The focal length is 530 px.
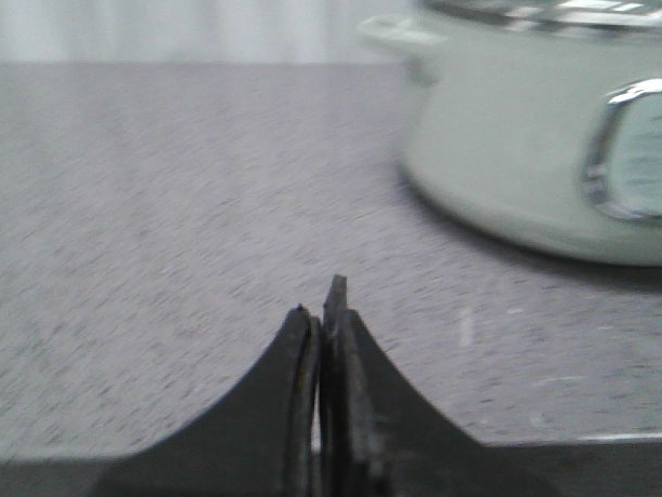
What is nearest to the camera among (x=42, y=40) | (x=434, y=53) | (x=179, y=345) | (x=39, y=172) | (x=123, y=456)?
(x=123, y=456)

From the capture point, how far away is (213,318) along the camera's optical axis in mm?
272

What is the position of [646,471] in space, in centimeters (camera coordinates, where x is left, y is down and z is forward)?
(-12.6, 8.9, 21.6)

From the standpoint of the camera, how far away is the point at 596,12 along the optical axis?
24.1 centimetres

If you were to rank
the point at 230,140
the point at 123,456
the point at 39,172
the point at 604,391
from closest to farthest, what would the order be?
the point at 123,456 < the point at 604,391 < the point at 39,172 < the point at 230,140

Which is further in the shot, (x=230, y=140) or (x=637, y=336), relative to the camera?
(x=230, y=140)

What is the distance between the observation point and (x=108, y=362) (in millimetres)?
246

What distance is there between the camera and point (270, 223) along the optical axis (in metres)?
0.357

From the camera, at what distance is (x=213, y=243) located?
333 mm

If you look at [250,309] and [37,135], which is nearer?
[250,309]

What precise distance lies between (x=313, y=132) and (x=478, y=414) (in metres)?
0.349

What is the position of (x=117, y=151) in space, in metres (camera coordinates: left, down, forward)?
(0.186, -0.084, 0.460)

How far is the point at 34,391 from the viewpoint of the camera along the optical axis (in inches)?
9.10

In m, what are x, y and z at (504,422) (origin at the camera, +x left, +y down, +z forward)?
(-0.070, 0.070, 0.219)

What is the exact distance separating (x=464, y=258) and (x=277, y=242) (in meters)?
0.117

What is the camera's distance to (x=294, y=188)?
0.402 meters

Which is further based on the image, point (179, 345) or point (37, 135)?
point (37, 135)

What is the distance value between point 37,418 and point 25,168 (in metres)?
0.280

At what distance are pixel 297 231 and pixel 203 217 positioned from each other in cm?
6.7

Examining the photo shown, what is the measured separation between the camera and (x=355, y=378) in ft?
0.296

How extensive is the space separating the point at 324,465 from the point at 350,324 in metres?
0.028

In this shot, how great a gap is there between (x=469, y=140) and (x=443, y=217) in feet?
0.246

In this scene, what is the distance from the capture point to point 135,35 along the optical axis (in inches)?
28.43
